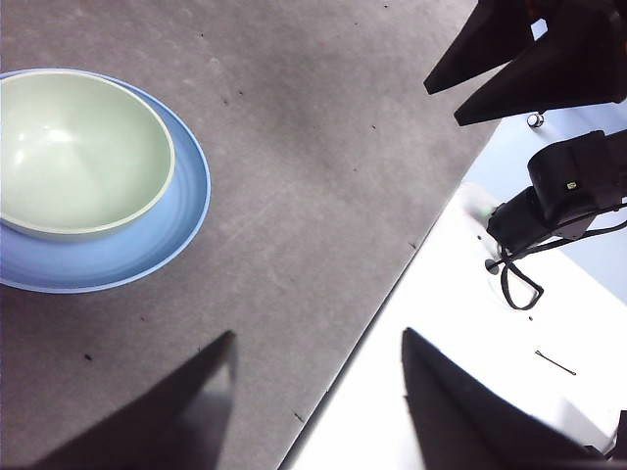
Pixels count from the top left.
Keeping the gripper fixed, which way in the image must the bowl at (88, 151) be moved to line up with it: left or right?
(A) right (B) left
A
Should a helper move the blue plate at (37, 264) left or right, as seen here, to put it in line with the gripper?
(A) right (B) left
A
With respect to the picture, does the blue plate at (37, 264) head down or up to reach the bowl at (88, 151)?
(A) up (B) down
A
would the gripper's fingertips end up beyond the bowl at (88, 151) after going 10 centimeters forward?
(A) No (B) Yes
A
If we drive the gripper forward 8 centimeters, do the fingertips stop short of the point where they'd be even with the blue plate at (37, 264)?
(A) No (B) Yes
B
